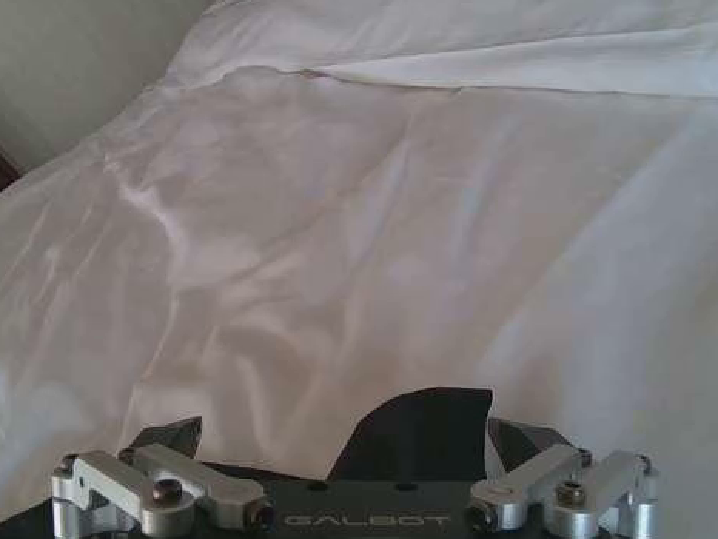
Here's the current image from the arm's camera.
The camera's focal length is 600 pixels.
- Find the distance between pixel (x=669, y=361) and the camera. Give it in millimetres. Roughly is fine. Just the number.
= 208
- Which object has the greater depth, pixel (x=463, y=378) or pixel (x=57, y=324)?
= pixel (x=57, y=324)
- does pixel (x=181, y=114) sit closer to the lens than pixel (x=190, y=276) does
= No
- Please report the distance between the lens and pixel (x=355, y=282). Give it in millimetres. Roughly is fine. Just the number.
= 326
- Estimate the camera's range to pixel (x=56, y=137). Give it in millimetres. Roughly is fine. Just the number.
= 2996
